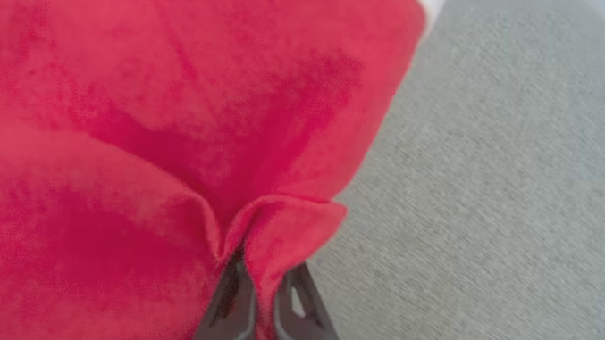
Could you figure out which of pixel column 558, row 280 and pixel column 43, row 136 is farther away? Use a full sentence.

Of pixel column 558, row 280 and pixel column 43, row 136, the more remote from the camera is pixel column 558, row 280.

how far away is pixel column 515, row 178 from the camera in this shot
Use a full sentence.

The camera is separated from pixel column 515, row 178 by 19.9 cm.

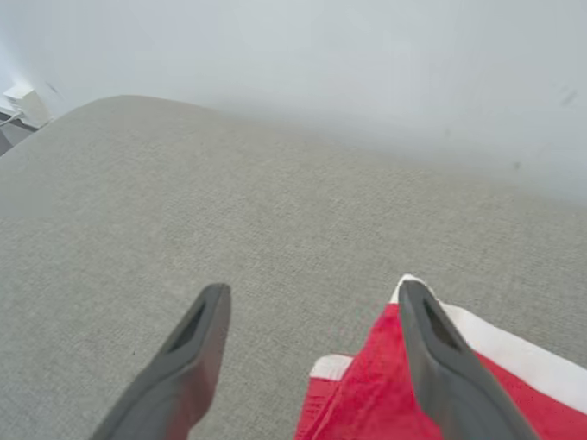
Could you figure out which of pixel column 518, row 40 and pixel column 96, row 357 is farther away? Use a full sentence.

Of pixel column 518, row 40 and pixel column 96, row 357, the more remote from the camera is pixel column 518, row 40.

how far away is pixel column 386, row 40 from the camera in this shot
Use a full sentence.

The camera is separated from pixel column 386, row 40 by 50.1 cm.

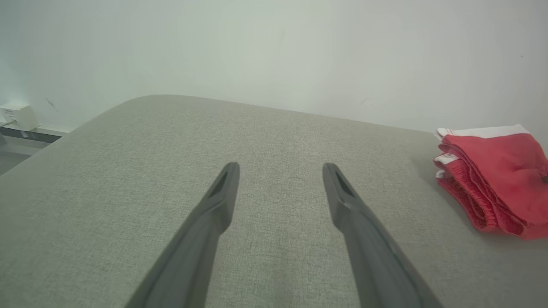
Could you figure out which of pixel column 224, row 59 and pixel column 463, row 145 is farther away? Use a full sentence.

Of pixel column 224, row 59 and pixel column 463, row 145, the more remote from the camera is pixel column 224, row 59.

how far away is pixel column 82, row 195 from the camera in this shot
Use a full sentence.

The camera is separated from pixel column 82, row 195 by 21.0 cm.

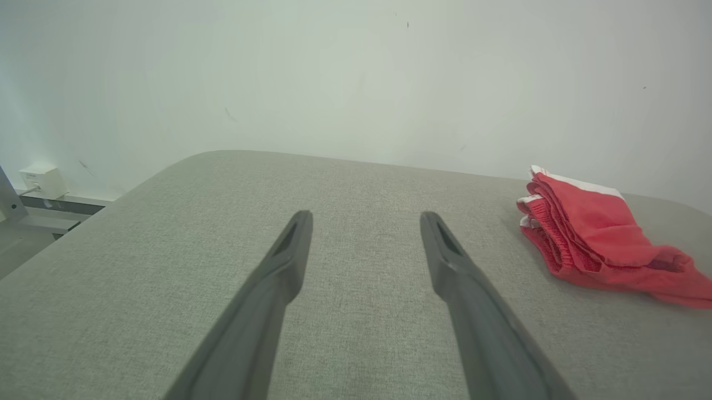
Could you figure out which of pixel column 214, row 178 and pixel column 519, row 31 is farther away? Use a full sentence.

Of pixel column 214, row 178 and pixel column 519, row 31, the more remote from the camera is pixel column 519, row 31.

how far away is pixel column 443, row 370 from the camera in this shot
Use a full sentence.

The camera is separated from pixel column 443, row 370 by 19.4 cm.

